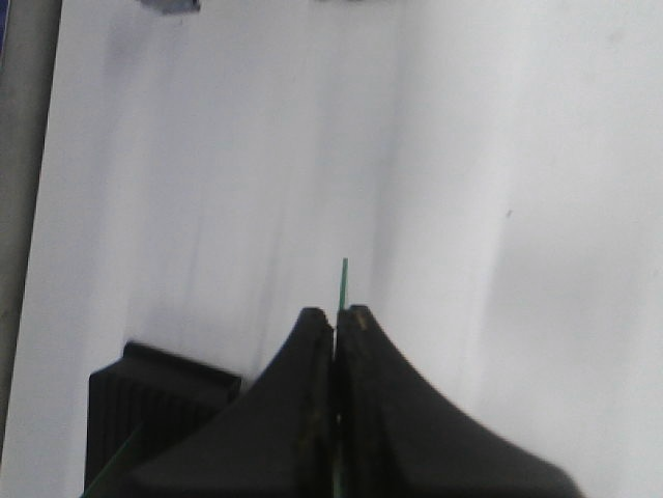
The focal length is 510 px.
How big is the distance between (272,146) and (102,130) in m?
0.141

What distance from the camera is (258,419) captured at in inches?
2.85

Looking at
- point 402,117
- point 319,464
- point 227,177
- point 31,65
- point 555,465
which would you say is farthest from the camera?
point 31,65

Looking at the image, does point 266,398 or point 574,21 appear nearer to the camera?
point 266,398

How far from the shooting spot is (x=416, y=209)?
0.891 feet

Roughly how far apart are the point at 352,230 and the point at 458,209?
0.059m

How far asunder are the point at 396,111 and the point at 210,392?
0.192m

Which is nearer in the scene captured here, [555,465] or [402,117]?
[555,465]

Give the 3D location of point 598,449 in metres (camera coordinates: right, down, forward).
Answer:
(0.121, 0.102, 0.233)

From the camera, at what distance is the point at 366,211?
0.283m

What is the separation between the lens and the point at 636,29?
0.766ft

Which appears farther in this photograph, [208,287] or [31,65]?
[31,65]

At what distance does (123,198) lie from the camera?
0.354 m

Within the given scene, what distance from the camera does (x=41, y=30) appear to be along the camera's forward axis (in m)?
0.381

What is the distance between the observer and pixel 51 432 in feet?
1.212

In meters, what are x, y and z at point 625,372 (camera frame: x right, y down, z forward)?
(0.131, 0.066, 0.230)

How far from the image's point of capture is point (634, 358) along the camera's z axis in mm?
229

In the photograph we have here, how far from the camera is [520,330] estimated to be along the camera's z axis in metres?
0.248

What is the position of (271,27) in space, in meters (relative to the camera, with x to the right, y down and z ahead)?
(-0.037, -0.121, 0.312)

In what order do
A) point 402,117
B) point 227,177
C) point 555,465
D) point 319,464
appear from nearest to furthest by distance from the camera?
point 319,464
point 555,465
point 402,117
point 227,177

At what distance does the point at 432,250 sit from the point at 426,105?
0.077m

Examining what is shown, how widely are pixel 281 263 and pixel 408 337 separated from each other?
0.087m

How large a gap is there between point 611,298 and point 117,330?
0.987 ft
